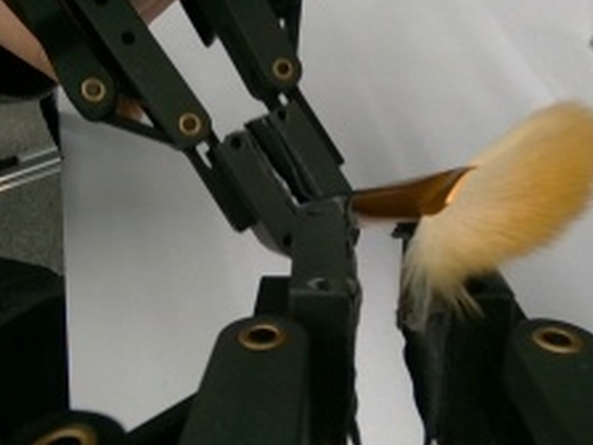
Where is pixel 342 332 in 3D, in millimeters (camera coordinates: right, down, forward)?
(6, 14, 75)

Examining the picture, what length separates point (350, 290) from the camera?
2.99 inches

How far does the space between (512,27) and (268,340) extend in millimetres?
322

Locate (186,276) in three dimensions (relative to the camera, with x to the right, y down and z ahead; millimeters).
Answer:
(-55, 27, 293)

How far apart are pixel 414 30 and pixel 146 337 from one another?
23.8 cm

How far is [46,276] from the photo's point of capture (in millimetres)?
481

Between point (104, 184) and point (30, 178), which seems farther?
point (30, 178)

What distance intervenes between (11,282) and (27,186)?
86.0 centimetres

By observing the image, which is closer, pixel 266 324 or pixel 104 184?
pixel 266 324

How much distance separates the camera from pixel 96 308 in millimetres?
294

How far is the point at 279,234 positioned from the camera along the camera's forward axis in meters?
0.143

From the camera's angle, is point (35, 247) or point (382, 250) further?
point (35, 247)

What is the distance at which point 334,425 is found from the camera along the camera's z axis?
0.078 metres

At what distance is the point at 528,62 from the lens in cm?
31.8

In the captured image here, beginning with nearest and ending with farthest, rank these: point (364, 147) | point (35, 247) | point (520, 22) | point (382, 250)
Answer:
point (382, 250) < point (364, 147) < point (520, 22) < point (35, 247)

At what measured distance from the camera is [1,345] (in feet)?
1.346

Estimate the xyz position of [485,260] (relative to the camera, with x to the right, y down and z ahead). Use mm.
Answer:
(27, 5, 82)

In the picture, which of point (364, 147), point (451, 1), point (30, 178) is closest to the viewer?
point (364, 147)

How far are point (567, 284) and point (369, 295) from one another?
0.087m

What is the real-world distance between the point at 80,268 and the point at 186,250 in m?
0.059

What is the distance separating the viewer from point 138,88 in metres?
0.134

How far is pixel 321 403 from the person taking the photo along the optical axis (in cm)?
7.7
